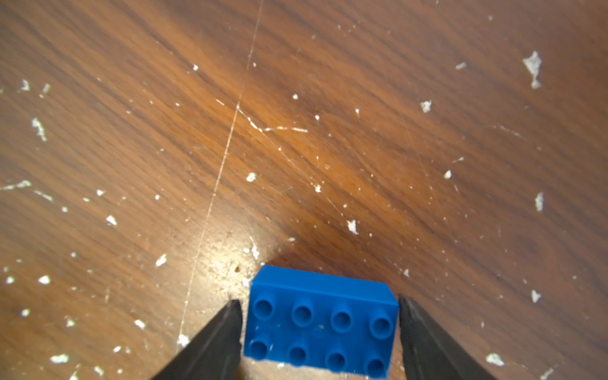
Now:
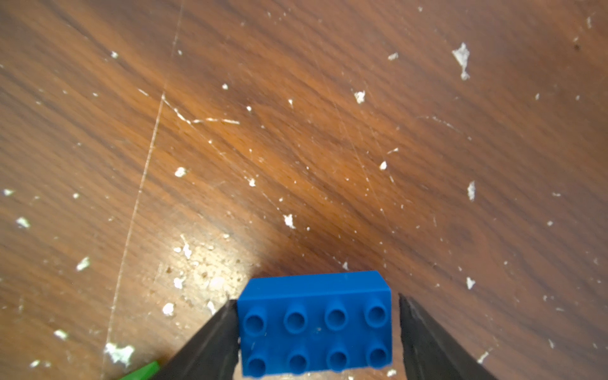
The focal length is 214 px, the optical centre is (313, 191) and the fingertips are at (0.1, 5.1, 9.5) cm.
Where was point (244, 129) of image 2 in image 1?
[312, 137]
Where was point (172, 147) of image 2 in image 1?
[244, 153]
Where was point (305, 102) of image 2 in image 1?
[372, 111]
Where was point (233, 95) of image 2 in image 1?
[302, 105]
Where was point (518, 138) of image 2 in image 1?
[592, 149]
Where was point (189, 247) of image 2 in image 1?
[257, 248]
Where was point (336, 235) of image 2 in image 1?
[398, 242]
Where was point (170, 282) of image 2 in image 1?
[238, 281]
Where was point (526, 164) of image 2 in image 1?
[600, 175]
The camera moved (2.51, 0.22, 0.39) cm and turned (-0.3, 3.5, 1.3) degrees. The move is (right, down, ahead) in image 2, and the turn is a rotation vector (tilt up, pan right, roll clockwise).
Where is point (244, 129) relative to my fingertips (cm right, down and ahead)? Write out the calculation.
Match in image 1: (312, 137)
Lens distortion: small
Corrected for the turn = (312, 137) rotated by (0.3, -3.5, -1.3) degrees = (298, 136)
Shift in x = 298 - 244 = 54 px
Pixels from centre = 298 - 313 = -15 px
Depth = (focal length * move right - pixels from centre * move ahead) / shift = (214 * 2.51 - (-15) * 0.39) / 54 = (537.14 - (-5.85)) / 54 = 542.99 / 54 = 10.1 cm
Right of the camera ~ -3.3 cm
Down from the camera ~ -2.7 cm
Offset = (right, down, depth) - fingertips = (-3.3, -2.7, 10.1) - (0.1, 5.1, 9.5) = (-3.4, -7.8, 0.6) cm
Would closing now pinch that exact spot? no
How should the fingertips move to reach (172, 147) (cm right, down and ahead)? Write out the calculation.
Match in image 1: (244, 153)
Lens distortion: small
Corrected for the turn = (244, 153) rotated by (0.3, -3.5, -1.3) degrees = (228, 153)
Shift in x = 228 - 172 = 56 px
Pixels from centre = 228 - 313 = -85 px
Depth = (focal length * move right - pixels from centre * move ahead) / shift = (214 * 2.51 - (-85) * 0.39) / 56 = (537.14 - (-33.15)) / 56 = 570.29 / 56 = 10.2 cm
Right of the camera = (x - centre x) * depth / focal length = (172 - 313) * 10.2 / 214 = -6.7 cm
Down from the camera = (y - centre y) * depth / focal length = (147 - 191) * 10.2 / 214 = -2.1 cm
Offset = (right, down, depth) - fingertips = (-6.7, -2.1, 10.2) - (0.1, 5.1, 9.5) = (-6.8, -7.2, 0.7) cm
Would closing now pinch that exact spot? no
